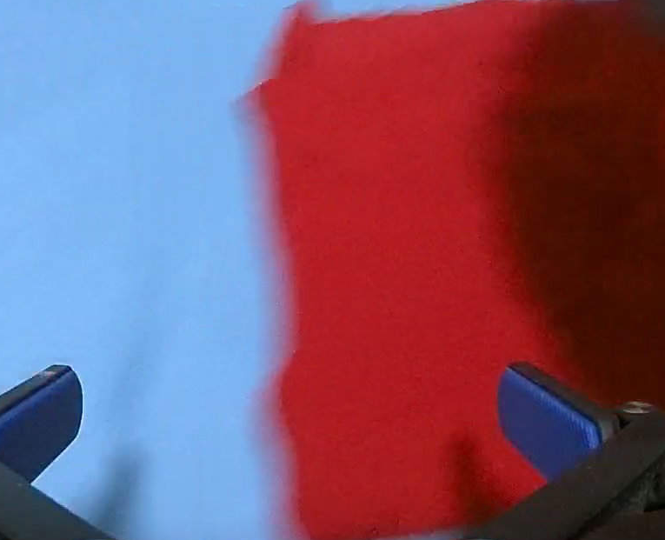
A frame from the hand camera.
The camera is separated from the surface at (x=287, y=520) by 20.5cm.
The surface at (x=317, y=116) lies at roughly 31.1cm from the camera.
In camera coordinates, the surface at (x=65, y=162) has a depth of 29.0cm.
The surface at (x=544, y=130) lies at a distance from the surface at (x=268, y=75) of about 14.5cm.
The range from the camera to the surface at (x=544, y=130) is 30.6cm.
